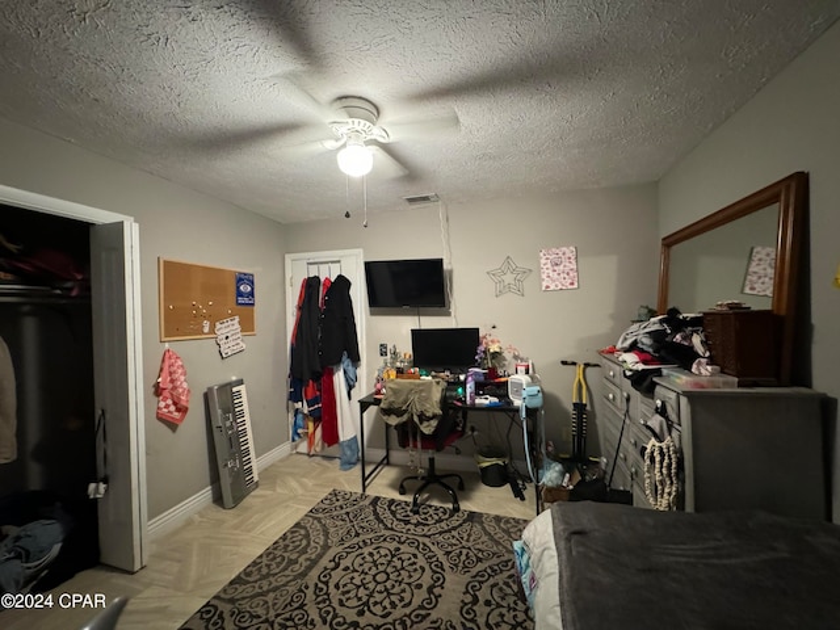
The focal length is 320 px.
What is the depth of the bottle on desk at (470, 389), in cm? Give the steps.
Edges: (470, 369), (470, 405)
Physical size ~ 26.4 cm
Size in the image = 405 - 369 = 36 px
Depth = focal length * physical size / size in the image = 320 * 26.4 / 36 = 234.7 cm
